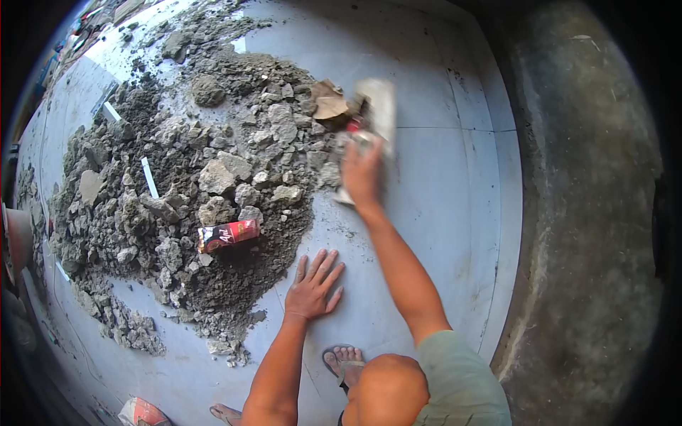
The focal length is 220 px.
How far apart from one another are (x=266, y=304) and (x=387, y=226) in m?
0.322

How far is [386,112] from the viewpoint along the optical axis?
1.317 ft

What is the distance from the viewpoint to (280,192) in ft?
1.307

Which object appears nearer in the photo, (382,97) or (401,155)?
(382,97)

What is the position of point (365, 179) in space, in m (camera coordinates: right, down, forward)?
(0.048, -0.081, 0.349)

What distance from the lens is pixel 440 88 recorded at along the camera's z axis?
48.8cm

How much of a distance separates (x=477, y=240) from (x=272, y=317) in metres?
0.673

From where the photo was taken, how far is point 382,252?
367 mm

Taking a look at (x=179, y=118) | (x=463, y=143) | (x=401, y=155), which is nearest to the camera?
(x=179, y=118)

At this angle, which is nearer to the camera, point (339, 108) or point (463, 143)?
point (339, 108)

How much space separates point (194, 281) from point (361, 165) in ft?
1.273

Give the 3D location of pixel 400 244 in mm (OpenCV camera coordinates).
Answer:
(105, 25, 349)

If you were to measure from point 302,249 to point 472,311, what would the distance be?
0.744m

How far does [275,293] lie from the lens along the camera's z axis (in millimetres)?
465

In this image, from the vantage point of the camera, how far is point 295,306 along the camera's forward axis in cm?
45.7

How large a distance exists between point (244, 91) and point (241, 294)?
0.425 meters

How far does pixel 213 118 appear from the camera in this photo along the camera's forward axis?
0.351 m

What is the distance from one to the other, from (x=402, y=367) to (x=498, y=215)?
2.334 feet

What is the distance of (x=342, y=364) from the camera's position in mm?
512

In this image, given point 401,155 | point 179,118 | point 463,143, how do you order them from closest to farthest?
point 179,118 < point 401,155 < point 463,143

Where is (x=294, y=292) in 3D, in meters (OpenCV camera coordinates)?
(-0.091, 0.137, 0.455)

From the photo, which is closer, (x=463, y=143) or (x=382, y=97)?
(x=382, y=97)

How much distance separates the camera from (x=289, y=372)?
0.957 ft
